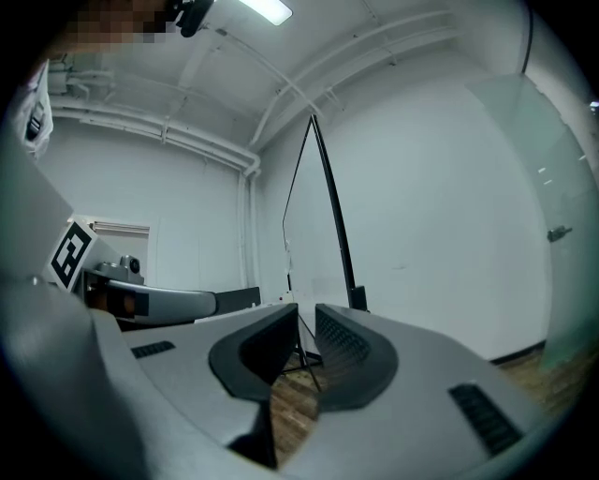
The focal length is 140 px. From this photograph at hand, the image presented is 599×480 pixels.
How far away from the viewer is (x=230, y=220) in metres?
1.710

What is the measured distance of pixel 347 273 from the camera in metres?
0.286

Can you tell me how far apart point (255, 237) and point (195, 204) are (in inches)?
33.76

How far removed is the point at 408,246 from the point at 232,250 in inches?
72.06

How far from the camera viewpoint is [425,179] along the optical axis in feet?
2.722

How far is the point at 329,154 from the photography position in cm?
142.3

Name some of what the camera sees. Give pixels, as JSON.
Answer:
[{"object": "board", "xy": [304, 217]}]

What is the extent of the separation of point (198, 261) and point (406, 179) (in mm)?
2135

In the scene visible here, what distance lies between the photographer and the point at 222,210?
5.408 feet

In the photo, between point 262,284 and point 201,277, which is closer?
point 201,277

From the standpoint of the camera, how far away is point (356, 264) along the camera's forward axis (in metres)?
1.188

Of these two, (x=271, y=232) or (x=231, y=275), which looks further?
(x=271, y=232)

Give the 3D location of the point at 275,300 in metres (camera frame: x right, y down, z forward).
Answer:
(-0.356, 0.869, 1.841)

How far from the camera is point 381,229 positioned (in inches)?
42.36

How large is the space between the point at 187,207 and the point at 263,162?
1.529 meters

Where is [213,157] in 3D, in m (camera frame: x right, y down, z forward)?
(-1.134, -1.044, 1.513)

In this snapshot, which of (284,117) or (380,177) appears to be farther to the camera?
(284,117)

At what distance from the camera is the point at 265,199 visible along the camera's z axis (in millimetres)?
2144
